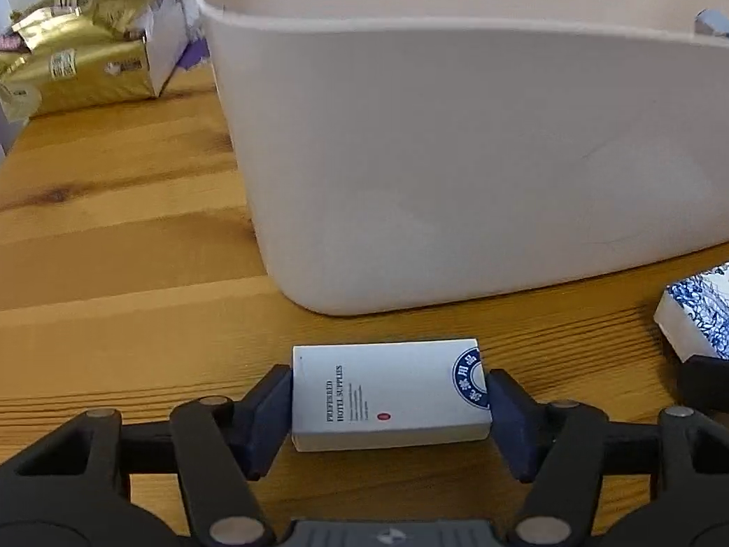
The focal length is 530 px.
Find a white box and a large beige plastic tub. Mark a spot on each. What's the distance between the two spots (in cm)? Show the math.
White box: at (361, 395), depth ≈ 14.5 cm
Large beige plastic tub: at (462, 107), depth ≈ 12.7 cm
Gap across the image ≈ 8.1 cm
Depth gap = 14.5 - 12.7 = 1.8 cm
Total distance = √(gap across the image² + depth gap²) = √(8.1² + 1.8²) = 8.3 cm
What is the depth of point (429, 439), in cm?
14.4
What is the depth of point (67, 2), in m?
0.293
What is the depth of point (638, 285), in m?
0.216
